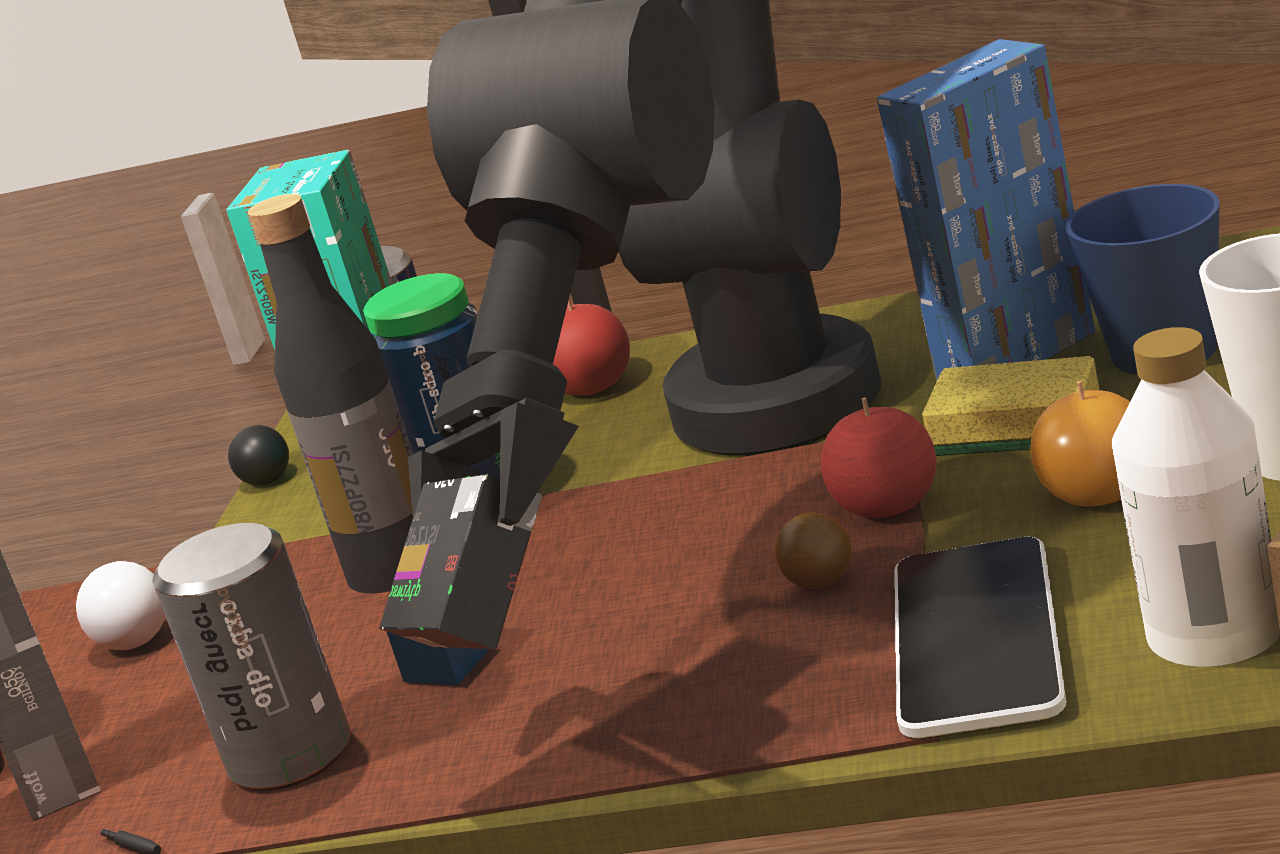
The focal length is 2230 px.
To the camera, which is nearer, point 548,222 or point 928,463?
point 548,222

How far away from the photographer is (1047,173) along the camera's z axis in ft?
4.319

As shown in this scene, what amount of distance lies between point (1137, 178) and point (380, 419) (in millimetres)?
3118

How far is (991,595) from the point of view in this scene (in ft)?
3.608

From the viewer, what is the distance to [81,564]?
3.751 meters

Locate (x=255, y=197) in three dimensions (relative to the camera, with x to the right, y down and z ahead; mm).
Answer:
(-234, -139, 1354)

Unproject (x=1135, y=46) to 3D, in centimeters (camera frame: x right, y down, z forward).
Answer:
(105.1, -80.7, 472.6)

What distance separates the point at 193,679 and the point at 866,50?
430.5 cm

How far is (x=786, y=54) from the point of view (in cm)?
538.9

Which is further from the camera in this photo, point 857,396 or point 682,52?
point 857,396

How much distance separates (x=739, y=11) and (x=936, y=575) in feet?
1.179

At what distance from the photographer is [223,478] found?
3.933 meters

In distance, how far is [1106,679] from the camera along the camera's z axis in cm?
102.9

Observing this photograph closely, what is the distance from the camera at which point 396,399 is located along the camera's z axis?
51.52 inches

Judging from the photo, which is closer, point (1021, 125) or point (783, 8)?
point (1021, 125)

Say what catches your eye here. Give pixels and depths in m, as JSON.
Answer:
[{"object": "can", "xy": [252, 655], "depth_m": 1.082}, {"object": "ball", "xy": [258, 455], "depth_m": 1.450}]

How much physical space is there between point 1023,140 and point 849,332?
0.531 feet

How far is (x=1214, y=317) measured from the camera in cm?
113.0
